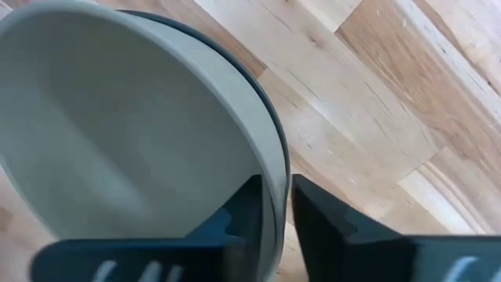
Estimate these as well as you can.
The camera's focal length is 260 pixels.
Q: sideways + vertical offset from gripper axis to the white bowl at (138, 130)
Report lengths in centimeters. Format: JSON Count right and down as positive.
A: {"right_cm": -8.0, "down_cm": -0.9}
Q: how much further forward from the gripper tips to the white bowl
Report lengths in centimeters. Format: JSON
A: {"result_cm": 4.8}
